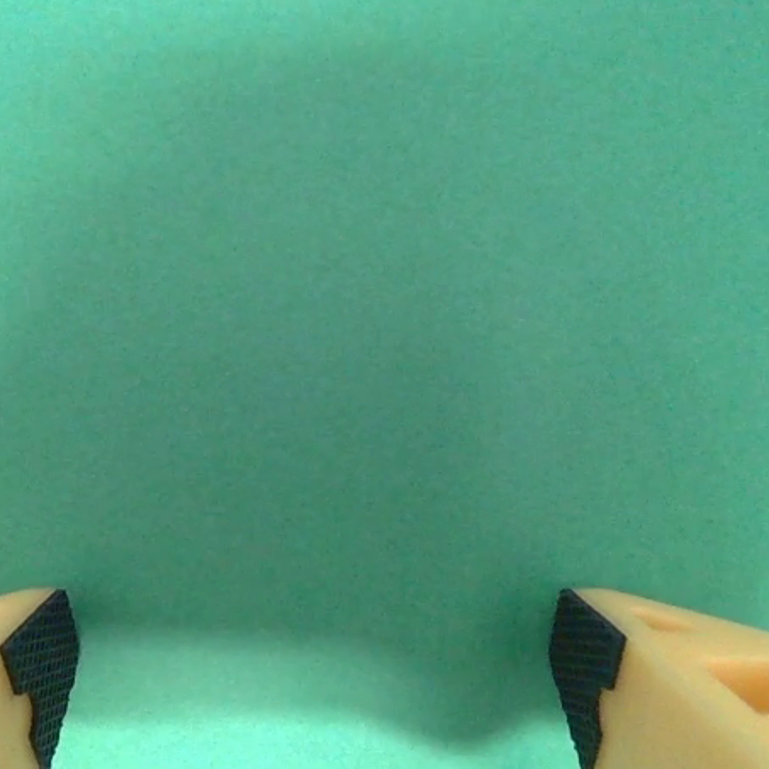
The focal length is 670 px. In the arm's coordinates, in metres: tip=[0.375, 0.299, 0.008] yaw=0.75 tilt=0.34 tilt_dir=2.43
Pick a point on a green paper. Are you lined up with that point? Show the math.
Green paper: at (313, 260)
Spot straight below the gripper: (317, 620)
Gap right in the image ≈ 0.000 m
Gap up in the image ≈ 0.050 m
Image right, in the arm's axes = (cos(yaw), sin(yaw)) = (cos(0.75), sin(0.75)) = (0.732, 0.682)
Image up, in the arm's axes = (-sin(yaw), cos(yaw)) = (-0.682, 0.732)
Move = gap right × image right + gap up × image up = 0.000 × (0.732, 0.682) + 0.050 × (-0.682, 0.732) = (-0.034, 0.037) m
New position = tip + move = (0.375, 0.299) + (-0.034, 0.037) = (0.341, 0.336) m
Distance to move = √((-0.034)² + 0.037²) = 0.050 m
Lined up (within 0.02 m)? 0.050 ≥ 0.02, so no
